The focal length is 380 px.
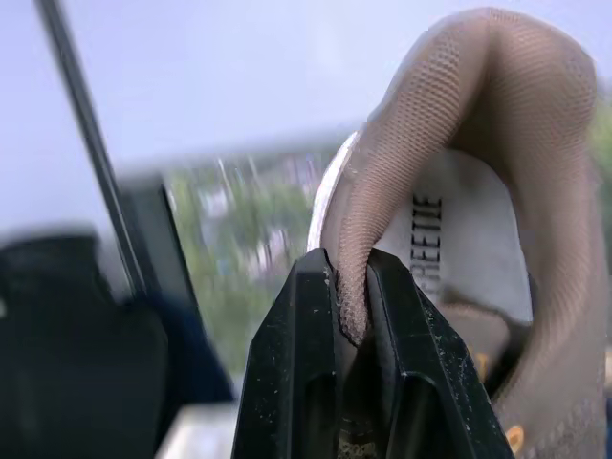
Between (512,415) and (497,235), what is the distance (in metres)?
0.052

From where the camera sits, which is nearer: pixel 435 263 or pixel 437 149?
pixel 437 149

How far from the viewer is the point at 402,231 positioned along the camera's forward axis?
123 millimetres

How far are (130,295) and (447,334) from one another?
923 millimetres

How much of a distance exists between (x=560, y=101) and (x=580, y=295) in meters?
0.041

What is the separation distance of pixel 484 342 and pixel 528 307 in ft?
0.049

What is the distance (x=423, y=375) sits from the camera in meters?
0.061

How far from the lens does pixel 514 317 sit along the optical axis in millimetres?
101

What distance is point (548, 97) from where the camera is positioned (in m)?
0.080

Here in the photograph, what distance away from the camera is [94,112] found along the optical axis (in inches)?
32.69

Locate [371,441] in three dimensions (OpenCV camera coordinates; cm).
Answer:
(1.3, 4.3, 7.5)

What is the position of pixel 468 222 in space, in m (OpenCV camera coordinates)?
(0.050, -0.002, 0.118)

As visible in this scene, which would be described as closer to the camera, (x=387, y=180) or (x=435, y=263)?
(x=387, y=180)

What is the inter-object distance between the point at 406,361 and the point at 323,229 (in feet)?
0.120

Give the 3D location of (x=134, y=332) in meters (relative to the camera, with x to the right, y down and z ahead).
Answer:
(-0.361, 0.214, 0.781)

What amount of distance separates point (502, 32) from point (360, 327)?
0.067m

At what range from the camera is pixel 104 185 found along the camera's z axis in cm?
86.3

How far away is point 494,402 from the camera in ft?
0.263

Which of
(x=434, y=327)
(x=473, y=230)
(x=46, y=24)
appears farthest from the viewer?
(x=46, y=24)

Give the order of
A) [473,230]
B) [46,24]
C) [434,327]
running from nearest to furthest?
[434,327] → [473,230] → [46,24]

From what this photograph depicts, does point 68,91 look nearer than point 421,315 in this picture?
No

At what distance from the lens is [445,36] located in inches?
2.90

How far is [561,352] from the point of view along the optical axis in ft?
0.258
